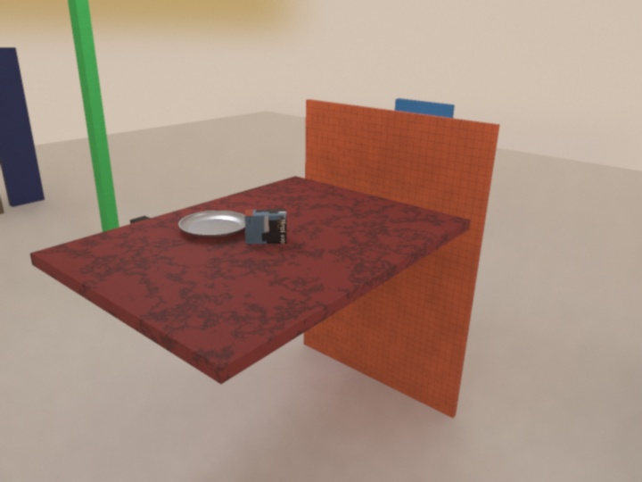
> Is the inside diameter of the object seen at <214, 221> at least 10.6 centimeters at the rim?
Yes.
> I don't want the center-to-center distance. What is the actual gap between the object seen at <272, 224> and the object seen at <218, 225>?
1.1 centimeters.
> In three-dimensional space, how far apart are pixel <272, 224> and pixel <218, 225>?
17.1 centimeters.
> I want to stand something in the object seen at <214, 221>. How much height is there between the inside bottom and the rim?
1.5 centimeters.
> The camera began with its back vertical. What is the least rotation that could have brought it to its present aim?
23 degrees.
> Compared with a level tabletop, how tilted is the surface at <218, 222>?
1 degree.
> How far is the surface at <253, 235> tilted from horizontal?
90 degrees.
